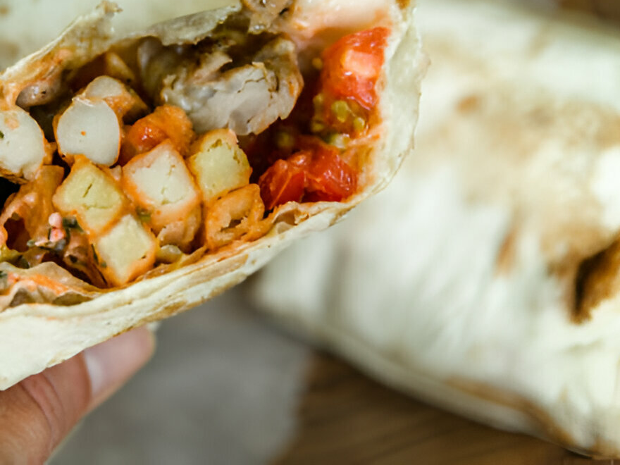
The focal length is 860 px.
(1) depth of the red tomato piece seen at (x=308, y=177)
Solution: roughly 6.3 in
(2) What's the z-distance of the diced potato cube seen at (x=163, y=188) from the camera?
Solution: roughly 6.1 in
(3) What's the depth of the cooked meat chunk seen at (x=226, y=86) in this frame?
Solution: roughly 6.4 in
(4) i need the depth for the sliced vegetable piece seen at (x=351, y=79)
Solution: roughly 6.3 in
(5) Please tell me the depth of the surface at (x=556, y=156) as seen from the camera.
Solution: roughly 9.2 in
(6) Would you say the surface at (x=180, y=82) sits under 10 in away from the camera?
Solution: yes
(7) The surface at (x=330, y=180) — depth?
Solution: roughly 6.3 in
